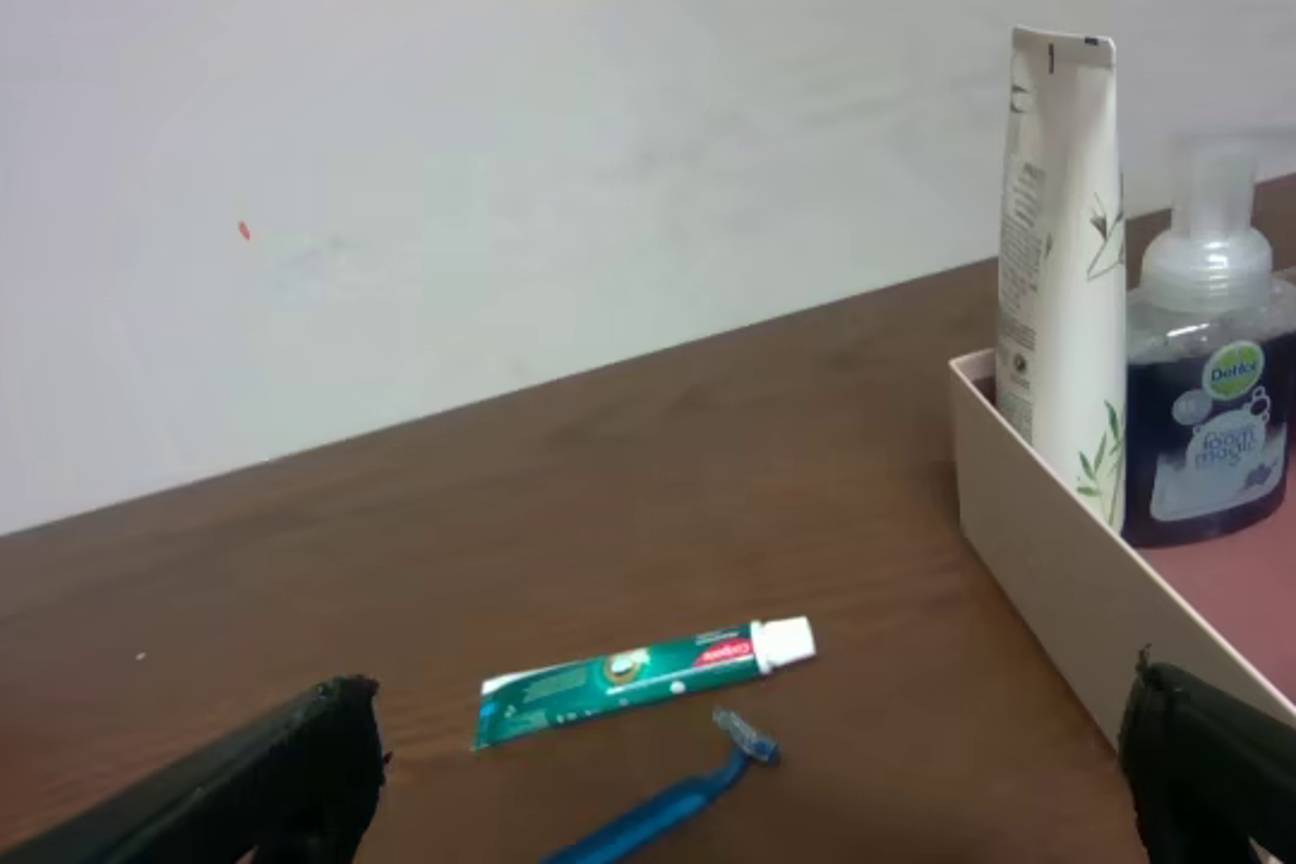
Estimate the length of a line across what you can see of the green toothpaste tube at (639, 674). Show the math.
True span ≈ 14.3 cm
Opposite edges: (480, 715), (810, 631)
Span in pixels = sqrt((810 - 480)^2 + (715 - 631)^2) = 341 px
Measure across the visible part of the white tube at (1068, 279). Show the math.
True span ≈ 4.2 cm
Opposite edges: (999, 279), (1124, 279)
Span in pixels = 1124 - 999 = 125 px
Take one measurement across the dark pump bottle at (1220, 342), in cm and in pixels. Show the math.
True span ≈ 15.7 cm
Opposite edges: (1217, 535), (1225, 146)
Span in pixels = sqrt((1225 - 1217)^2 + (535 - 146)^2) = 389 px
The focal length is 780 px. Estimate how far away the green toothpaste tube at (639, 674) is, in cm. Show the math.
Depth = focal length * true span / span in pixels = 780 * 14.3 / 341 = 32.7 cm
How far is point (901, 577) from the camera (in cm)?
35.3
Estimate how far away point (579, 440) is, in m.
0.524
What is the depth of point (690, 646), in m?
0.323
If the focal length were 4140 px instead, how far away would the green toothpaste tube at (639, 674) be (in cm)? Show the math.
Depth = focal length * true span / span in pixels = 4140 * 14.3 / 341 = 173.6 cm
